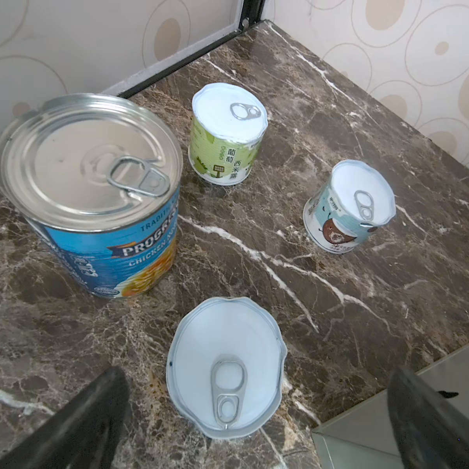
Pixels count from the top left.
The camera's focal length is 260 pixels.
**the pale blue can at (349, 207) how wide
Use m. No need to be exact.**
0.07

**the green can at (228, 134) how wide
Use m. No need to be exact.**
0.07

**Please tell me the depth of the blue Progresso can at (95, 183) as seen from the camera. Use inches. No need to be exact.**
5

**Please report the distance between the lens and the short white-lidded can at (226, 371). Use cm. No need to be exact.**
16

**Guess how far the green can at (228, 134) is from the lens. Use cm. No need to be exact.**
24

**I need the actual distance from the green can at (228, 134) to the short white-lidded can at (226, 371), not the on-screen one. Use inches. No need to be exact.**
7

